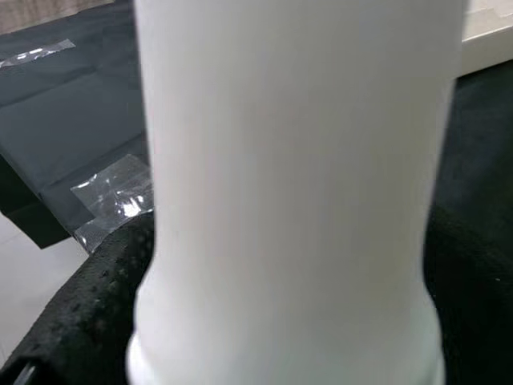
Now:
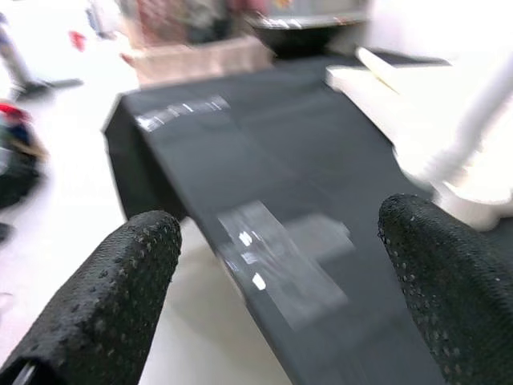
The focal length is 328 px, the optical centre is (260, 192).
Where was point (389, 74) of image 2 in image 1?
out of view
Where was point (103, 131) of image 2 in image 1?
out of view
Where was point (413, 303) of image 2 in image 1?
on the gripper
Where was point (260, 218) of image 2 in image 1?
[129, 173]
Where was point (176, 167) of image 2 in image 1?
[10, 136]
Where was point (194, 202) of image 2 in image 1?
[36, 176]
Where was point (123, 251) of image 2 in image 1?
on the gripper
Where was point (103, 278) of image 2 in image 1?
on the gripper
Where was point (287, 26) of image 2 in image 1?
out of view
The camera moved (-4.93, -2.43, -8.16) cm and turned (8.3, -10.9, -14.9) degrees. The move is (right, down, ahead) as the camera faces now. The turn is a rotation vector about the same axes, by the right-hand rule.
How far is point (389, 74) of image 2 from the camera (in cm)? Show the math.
Match in image 1: out of view, so can't triangulate
Estimated depth ≈ 61.3 cm
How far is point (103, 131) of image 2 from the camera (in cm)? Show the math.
Match in image 1: out of view, so can't triangulate
Estimated depth ≈ 82.9 cm
